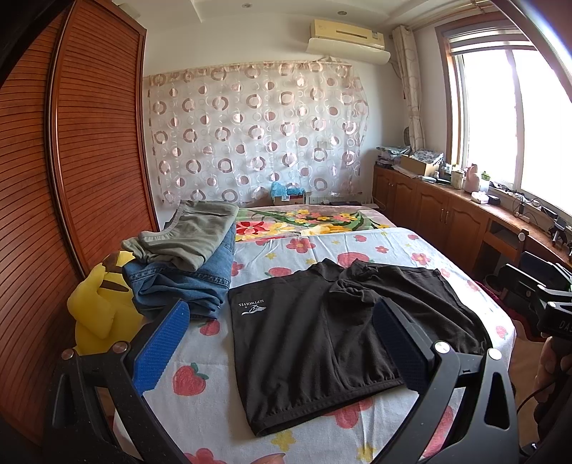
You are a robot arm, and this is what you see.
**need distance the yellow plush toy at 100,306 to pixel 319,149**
221.8 cm

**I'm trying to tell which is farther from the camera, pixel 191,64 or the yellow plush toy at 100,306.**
pixel 191,64

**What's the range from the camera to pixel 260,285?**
39.9 cm

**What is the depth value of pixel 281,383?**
23.1 cm

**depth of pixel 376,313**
9.8 cm

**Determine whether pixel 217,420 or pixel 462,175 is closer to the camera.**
pixel 217,420

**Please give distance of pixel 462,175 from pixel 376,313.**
200.2 cm

